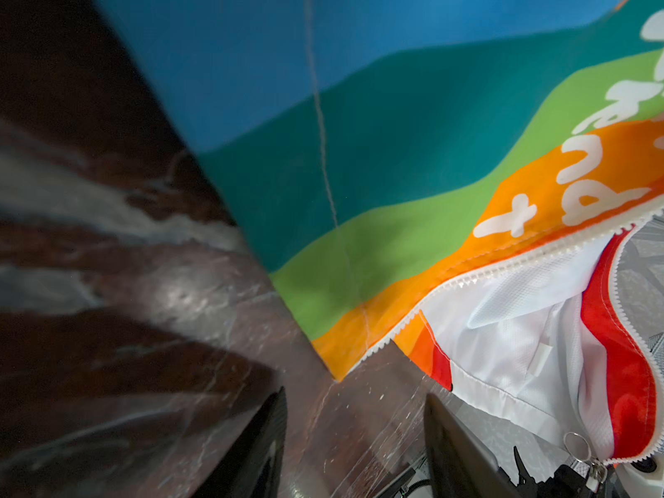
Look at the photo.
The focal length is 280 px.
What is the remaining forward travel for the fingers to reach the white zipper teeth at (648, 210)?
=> 0.048 m
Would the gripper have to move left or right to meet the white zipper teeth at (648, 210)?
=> right
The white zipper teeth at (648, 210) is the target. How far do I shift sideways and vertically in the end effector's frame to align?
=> right 0.124 m, then up 0.049 m
